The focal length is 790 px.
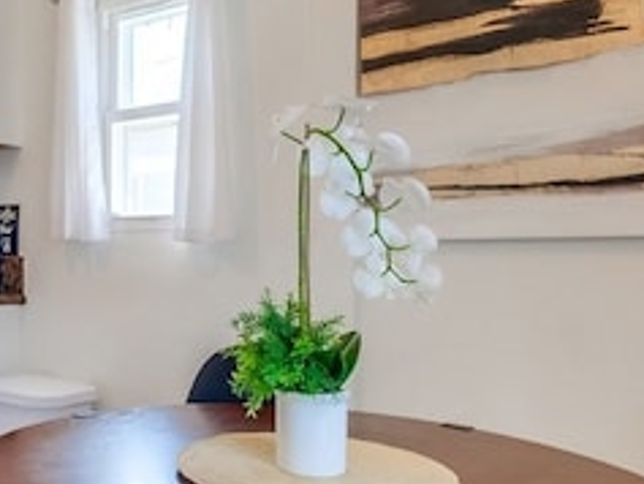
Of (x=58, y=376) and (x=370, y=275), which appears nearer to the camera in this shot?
(x=370, y=275)

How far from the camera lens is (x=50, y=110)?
10.0ft

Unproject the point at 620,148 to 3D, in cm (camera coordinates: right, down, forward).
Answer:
(66, -22, 211)

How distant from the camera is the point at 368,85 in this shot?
94.5 inches

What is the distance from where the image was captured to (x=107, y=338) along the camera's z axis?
9.50 feet

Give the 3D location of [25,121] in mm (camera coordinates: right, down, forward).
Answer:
(-1232, -512, 3114)

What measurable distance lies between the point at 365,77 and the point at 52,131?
128 centimetres

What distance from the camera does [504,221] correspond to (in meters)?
2.24

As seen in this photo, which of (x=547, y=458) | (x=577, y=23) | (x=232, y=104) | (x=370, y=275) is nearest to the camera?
(x=370, y=275)

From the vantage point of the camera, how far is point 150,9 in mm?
2931

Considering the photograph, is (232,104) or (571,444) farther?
(232,104)

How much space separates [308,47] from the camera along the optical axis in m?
2.55

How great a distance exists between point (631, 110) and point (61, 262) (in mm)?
1994

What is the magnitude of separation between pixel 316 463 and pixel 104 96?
6.91 ft

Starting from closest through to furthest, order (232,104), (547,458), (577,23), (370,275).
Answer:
(370,275)
(547,458)
(577,23)
(232,104)

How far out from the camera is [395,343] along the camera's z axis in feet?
7.87

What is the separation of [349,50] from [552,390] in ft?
3.58

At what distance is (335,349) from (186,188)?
1443 millimetres

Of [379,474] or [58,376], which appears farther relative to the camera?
[58,376]

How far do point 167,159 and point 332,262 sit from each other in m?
0.86

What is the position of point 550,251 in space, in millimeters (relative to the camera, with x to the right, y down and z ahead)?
(539, 25, 2222)

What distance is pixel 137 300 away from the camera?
2.85m

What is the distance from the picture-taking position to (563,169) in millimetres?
2172
